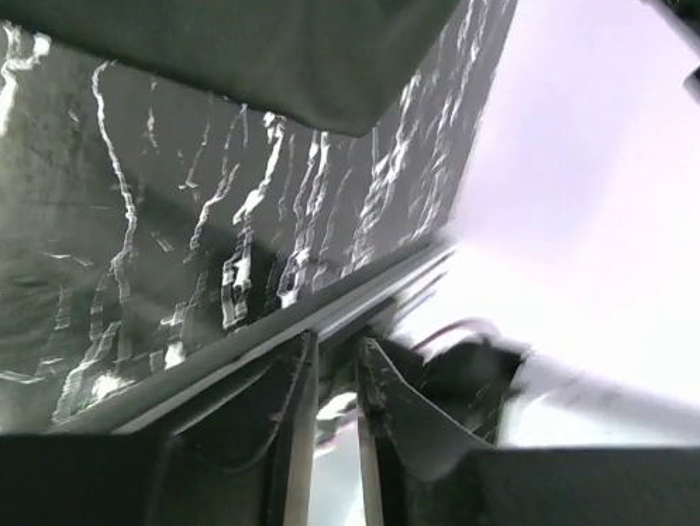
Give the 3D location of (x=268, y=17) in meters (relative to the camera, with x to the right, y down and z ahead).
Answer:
(-0.034, -0.103, 0.232)

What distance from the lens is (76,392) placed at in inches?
8.27

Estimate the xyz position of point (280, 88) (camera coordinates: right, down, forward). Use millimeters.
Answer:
(-33, -82, 260)

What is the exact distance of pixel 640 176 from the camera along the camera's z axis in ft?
2.10

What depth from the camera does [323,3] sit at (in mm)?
262

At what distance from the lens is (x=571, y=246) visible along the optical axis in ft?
2.27

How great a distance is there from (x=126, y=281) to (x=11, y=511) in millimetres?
195

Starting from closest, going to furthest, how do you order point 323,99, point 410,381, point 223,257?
point 223,257 → point 323,99 → point 410,381

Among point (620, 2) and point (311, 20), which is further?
point (620, 2)

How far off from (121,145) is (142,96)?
0.73 inches

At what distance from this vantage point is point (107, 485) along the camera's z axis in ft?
0.10

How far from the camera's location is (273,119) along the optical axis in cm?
26.6

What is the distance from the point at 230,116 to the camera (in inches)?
9.26

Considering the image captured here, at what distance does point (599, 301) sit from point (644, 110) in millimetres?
232

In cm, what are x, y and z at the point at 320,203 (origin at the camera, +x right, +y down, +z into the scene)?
(-1.9, -3.7, 34.7)

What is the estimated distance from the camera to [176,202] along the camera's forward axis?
225 mm

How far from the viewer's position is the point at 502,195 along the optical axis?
711mm

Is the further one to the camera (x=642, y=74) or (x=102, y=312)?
(x=642, y=74)

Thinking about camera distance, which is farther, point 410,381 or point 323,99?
point 410,381

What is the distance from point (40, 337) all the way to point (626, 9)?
655 mm

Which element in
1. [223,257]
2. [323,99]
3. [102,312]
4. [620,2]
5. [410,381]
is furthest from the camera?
[620,2]

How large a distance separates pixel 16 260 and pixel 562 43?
63.8 cm

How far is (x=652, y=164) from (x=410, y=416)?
0.65 meters
